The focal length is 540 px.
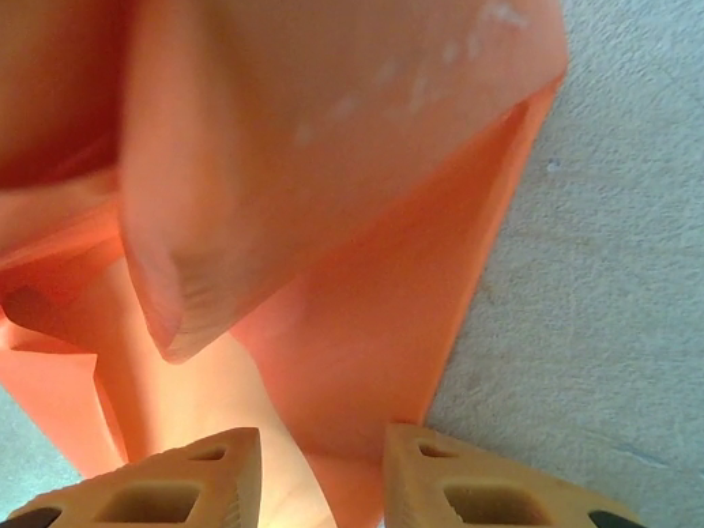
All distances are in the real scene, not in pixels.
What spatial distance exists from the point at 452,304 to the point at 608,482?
0.035 m

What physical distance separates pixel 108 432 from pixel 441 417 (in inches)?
2.73

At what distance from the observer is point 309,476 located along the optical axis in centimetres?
10.2

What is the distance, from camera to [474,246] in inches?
3.26

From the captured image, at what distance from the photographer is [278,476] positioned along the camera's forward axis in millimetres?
105

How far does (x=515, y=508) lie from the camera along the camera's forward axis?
0.240 ft

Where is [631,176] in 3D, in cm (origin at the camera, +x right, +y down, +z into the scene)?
(3.8, -1.2, 7.4)

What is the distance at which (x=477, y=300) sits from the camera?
0.279 ft

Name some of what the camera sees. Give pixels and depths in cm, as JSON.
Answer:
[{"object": "paper", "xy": [339, 383], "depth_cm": 9.3}]

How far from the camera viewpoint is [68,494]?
6.6 cm

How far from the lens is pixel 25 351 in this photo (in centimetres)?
9.3

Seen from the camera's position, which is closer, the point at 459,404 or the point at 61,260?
the point at 459,404

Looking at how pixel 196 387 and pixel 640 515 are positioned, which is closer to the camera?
pixel 640 515

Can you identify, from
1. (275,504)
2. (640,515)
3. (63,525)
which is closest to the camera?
(63,525)

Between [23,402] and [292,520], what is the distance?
0.067 meters

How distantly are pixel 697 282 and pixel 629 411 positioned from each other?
0.021 meters

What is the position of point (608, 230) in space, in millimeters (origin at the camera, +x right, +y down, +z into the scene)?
(35, -5, 76)

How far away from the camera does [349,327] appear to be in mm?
90
